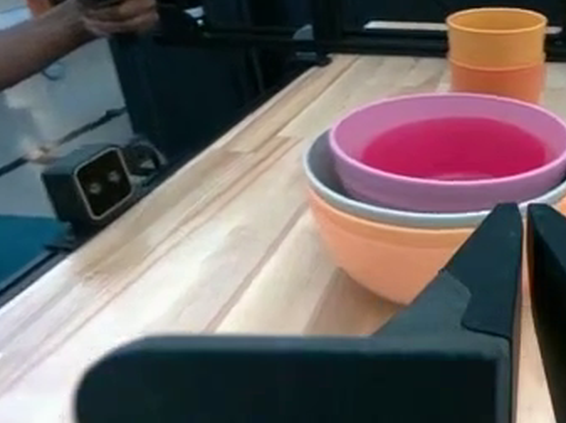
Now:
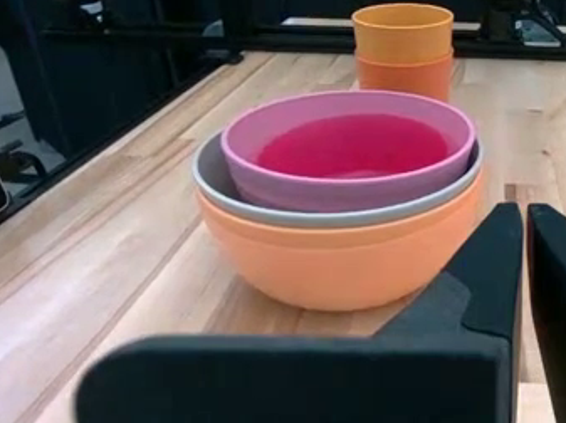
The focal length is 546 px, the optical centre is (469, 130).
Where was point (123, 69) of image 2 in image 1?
[213, 70]
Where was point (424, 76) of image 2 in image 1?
[517, 80]
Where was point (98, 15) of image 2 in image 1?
[199, 19]
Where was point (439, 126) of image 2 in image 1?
[537, 131]
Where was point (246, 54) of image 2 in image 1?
[333, 56]
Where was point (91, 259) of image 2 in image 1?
[205, 247]
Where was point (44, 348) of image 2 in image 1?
[170, 327]
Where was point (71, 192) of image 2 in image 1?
[184, 183]
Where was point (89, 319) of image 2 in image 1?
[207, 303]
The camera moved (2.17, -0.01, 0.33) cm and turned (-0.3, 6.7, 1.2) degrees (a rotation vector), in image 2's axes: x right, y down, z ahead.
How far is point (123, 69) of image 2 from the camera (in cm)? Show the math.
Match in image 1: (213, 70)
Lens distortion: small
Corrected for the turn = (213, 70) rotated by (0.3, -6.7, -1.2) degrees = (129, 69)
Disparity in x = 129 - 123 = 6 px, too small to triangulate
Depth ≈ 180.9 cm
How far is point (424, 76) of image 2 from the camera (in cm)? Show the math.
Match in image 1: (517, 80)
Lens distortion: small
Corrected for the turn = (517, 80) rotated by (0.3, -6.7, -1.2) degrees = (452, 77)
Disparity in x = 452 - 424 = 28 px
Pixels from centre = 452 - 469 = -17 px
Depth = (focal length · move right - pixels from centre · move ahead) / disparity = (546 · 2.17 - (-17) · 0.33) / 28 = (1184.82 - (-5.61)) / 28 = 1190.43 / 28 = 42.5 cm
